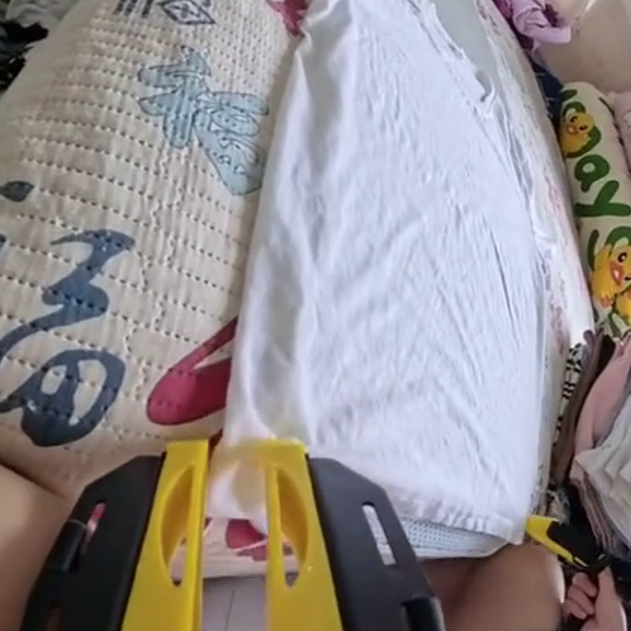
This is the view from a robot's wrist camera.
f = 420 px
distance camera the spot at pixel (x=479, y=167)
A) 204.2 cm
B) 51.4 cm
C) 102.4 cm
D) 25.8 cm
B
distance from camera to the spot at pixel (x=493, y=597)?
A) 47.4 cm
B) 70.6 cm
A
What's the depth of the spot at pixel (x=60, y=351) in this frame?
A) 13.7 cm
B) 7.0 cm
A
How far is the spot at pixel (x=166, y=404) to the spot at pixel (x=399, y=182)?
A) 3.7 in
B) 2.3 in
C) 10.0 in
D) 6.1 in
C
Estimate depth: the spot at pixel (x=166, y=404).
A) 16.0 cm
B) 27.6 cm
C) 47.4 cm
A
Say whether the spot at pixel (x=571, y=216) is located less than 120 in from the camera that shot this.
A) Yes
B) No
A
